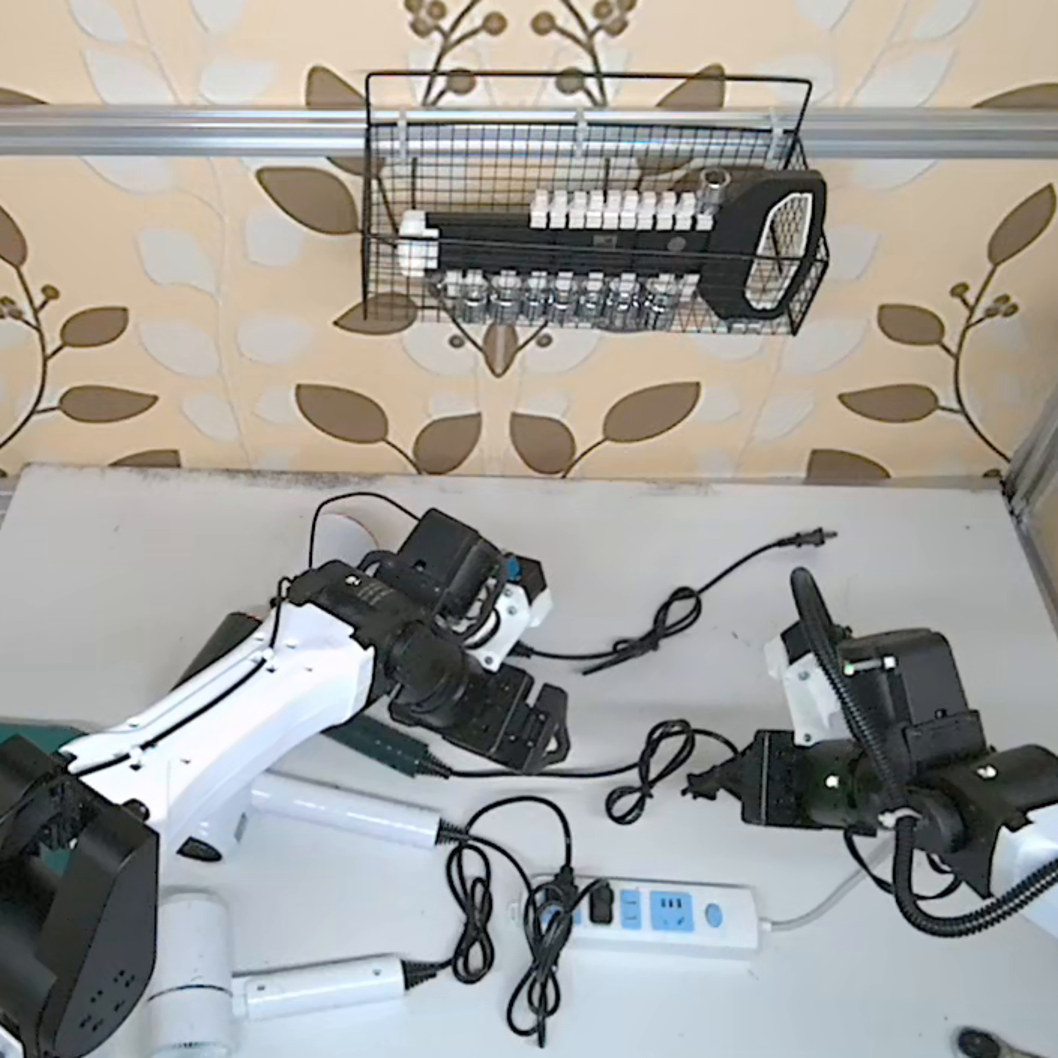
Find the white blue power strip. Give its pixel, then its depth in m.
(679, 916), 0.887 m
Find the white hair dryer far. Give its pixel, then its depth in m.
(680, 610), 1.112 m
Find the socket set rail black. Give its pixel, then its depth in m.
(748, 239), 0.852 m
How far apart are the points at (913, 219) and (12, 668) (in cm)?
95.2
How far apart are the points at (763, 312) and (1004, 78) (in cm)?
28.1
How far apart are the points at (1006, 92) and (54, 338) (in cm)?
90.2
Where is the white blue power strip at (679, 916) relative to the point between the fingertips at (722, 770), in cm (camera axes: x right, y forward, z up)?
-2.7, 2.9, -12.2
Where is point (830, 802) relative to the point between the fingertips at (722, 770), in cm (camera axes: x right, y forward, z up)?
3.4, -13.6, 0.1
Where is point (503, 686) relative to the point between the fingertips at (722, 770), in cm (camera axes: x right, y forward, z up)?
-17.5, -7.8, 7.2
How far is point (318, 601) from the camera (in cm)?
63.6
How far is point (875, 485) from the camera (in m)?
1.237
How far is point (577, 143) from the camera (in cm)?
92.5
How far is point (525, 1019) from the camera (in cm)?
85.2
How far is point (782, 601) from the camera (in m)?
1.121
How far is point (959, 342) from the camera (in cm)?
112.2
